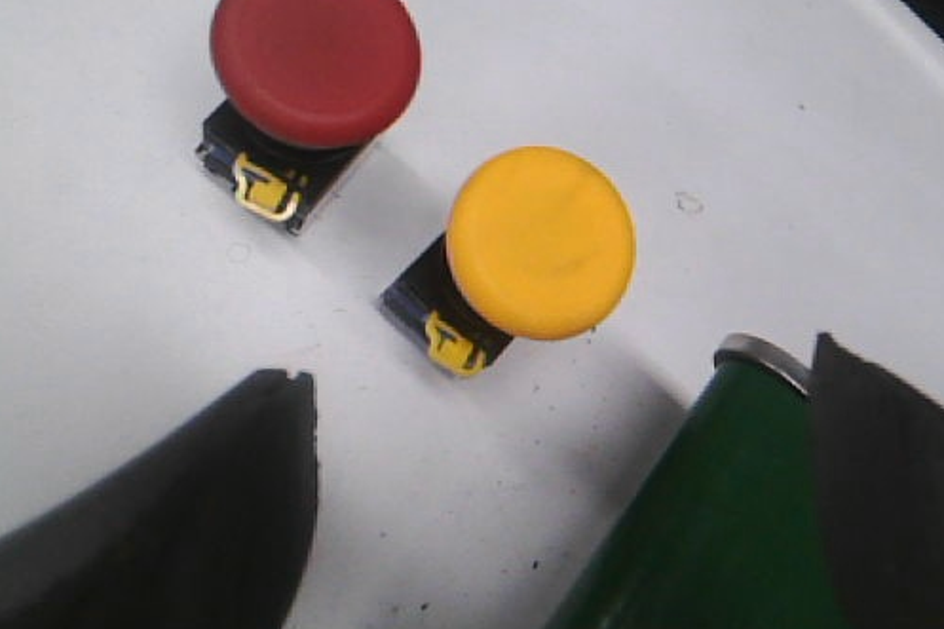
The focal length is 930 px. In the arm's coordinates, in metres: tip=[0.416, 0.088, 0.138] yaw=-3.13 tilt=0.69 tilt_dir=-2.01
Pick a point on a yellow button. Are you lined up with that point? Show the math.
Yellow button: at (542, 242)
Going straight down, the gripper lands at: (368, 464)
Offset right in the picture ≈ 0.016 m
Offset up in the picture ≈ 0.043 m
Picture right, in the arm's axes = (cos(yaw), sin(yaw)) = (cos(-3.13), sin(-3.13)) = (-1.000, -0.012)
Picture up, in the arm's axes = (-sin(yaw), cos(yaw)) = (0.012, -1.000)
Move = offset right * picture right + offset up * picture up = 0.016 * (-1.000, -0.012) + 0.043 * (0.012, -1.000) = (-0.015, -0.043) m
Target = tip + move = (0.416, 0.088) + (-0.015, -0.043) = (0.401, 0.045) m
Distance to move = sqrt((-0.015)^2 + (-0.043)^2) = 0.046 m
Lined up (within 0.02 m)? 0.046 >= 0.02, so no
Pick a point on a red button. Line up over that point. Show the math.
Red button: at (314, 38)
Going straight down, the gripper lands at: (368, 464)
Offset right in the picture ≈ -0.029 m
Offset up in the picture ≈ 0.077 m
Picture right, in the arm's axes = (cos(yaw), sin(yaw)) = (cos(-3.13), sin(-3.13)) = (-1.000, -0.012)
Picture up, in the arm's axes = (-sin(yaw), cos(yaw)) = (0.012, -1.000)
Move = offset right * picture right + offset up * picture up = -0.029 * (-1.000, -0.012) + 0.077 * (0.012, -1.000) = (0.030, -0.077) m
Target = tip + move = (0.416, 0.088) + (0.030, -0.077) = (0.446, 0.011) m
Distance to move = sqrt(0.030^2 + (-0.077)^2) = 0.083 m
Lined up already (within 0.02 m)? 0.083 >= 0.02, so no
